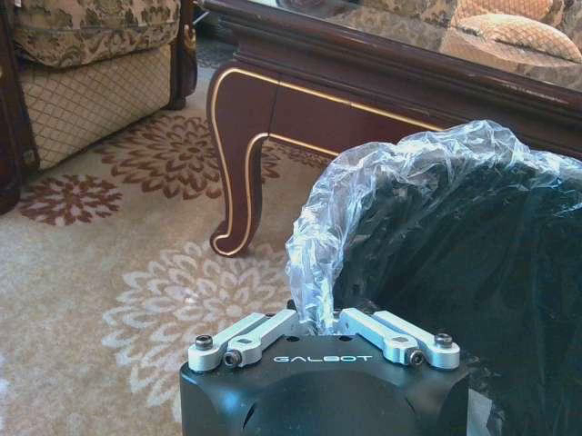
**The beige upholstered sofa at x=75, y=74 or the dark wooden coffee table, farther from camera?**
beige upholstered sofa

